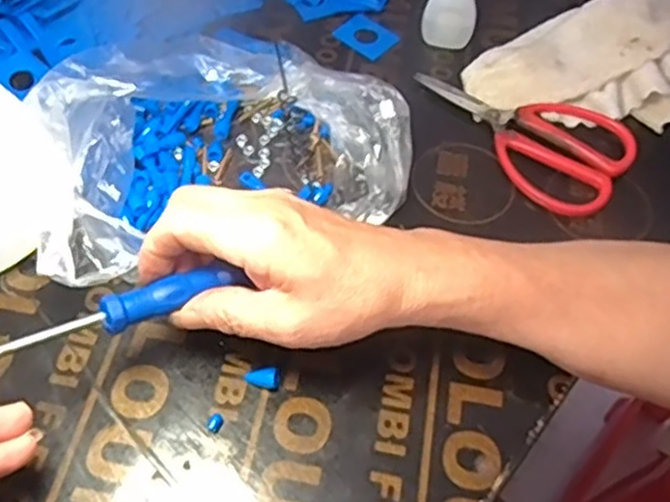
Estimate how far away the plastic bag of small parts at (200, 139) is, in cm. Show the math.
Edges: (52, 174), (410, 122)
Actual size parallel to the image plane ≈ 21.6 cm
Apparent size = √((410 - 52)² + (174 - 122)²) = 362 px
Focal length ≈ 730 px
Depth = focal length × actual size / apparent size = 730 × 21.6 / 362 = 43.6 cm
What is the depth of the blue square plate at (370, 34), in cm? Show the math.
Edges: (344, 22), (388, 51)
Actual size parallel to the image plane ≈ 3.9 cm
Apparent size = √((388 - 344)² + (51 - 22)²) = 53 px
Depth = focal length × actual size / apparent size = 730 × 3.9 / 53 = 53.7 cm
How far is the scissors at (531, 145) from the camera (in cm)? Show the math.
Edges: (422, 86), (628, 128)
Actual size parallel to the image plane ≈ 13.9 cm
Apparent size = √((628 - 422)² + (128 - 86)²) = 210 px
Depth = focal length × actual size / apparent size = 730 × 13.9 / 210 = 48.3 cm
